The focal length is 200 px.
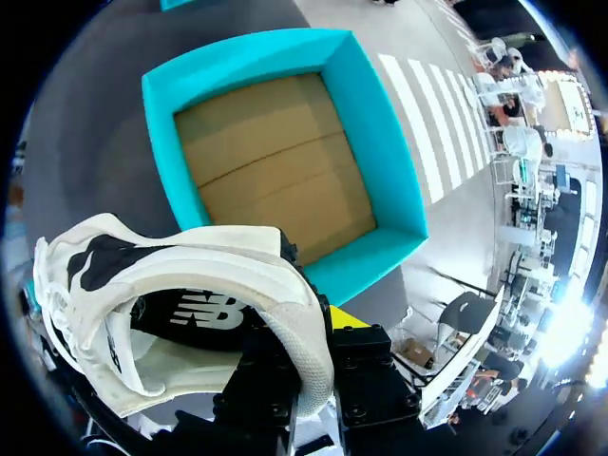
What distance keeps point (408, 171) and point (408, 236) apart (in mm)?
116

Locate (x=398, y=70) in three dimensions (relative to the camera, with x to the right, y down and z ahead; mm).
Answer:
(734, -1476, 1251)

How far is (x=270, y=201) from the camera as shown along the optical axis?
32.7 centimetres

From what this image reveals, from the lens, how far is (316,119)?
0.33 m

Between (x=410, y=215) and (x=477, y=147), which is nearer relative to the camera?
(x=410, y=215)

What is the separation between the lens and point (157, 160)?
0.14 m

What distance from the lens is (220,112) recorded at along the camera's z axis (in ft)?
0.87

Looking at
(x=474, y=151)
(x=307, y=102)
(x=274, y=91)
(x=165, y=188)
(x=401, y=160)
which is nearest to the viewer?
(x=165, y=188)

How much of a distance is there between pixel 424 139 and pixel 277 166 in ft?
5.53

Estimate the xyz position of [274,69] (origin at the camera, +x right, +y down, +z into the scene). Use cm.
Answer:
(-7.3, -27.7, 24.9)

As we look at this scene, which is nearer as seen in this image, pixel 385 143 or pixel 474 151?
pixel 385 143

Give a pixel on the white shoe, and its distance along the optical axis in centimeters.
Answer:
(170, 261), 6.4 centimeters

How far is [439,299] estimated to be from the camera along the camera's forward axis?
6.254 ft

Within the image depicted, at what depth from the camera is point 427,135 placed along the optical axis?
1.46 metres

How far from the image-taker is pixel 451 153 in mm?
1629

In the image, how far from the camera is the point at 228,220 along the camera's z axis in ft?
1.00

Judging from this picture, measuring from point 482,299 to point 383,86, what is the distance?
65.05 inches
